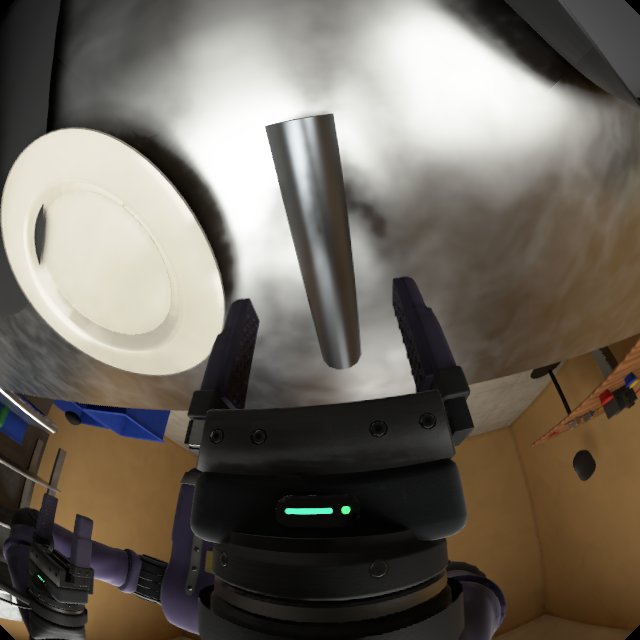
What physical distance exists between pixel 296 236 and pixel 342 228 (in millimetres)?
24

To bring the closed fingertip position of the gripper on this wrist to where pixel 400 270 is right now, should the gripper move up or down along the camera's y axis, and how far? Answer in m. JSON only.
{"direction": "up", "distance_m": 0.025}

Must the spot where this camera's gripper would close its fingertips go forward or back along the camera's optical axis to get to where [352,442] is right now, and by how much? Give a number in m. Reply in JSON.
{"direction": "back", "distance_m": 0.069}

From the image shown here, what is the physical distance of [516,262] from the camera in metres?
0.168

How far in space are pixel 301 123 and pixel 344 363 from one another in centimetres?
16.1

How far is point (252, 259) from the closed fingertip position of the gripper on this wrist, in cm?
6.8

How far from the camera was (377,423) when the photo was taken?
0.207ft

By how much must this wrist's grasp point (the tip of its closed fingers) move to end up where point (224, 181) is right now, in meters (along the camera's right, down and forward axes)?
(-0.055, -0.069, 0.001)

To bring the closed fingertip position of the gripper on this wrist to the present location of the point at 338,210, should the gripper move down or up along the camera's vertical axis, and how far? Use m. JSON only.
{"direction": "up", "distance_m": 0.043}

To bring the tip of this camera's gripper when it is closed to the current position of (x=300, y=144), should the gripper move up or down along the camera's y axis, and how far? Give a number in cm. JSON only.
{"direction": "up", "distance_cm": 6.3}

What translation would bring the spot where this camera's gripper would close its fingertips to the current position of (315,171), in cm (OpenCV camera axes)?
(-0.3, -5.4, -2.8)

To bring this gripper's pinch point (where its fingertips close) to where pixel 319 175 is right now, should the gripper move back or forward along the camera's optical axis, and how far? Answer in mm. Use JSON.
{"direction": "back", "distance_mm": 26}

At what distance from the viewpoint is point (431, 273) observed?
0.179 meters

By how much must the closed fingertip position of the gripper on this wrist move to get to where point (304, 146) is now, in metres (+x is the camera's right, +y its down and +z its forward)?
(-0.007, -0.062, -0.036)

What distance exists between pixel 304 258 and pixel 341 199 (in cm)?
3.7

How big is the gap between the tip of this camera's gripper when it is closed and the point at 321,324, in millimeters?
45

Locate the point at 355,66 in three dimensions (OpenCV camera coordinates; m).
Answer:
(0.017, -0.124, 0.087)

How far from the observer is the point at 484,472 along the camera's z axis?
2.797 m

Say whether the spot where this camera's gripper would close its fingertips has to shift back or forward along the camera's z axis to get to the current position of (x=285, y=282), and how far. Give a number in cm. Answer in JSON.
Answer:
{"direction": "forward", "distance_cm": 5.4}

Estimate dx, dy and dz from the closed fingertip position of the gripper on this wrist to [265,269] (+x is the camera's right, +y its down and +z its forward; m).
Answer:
(-0.038, -0.024, 0.046)
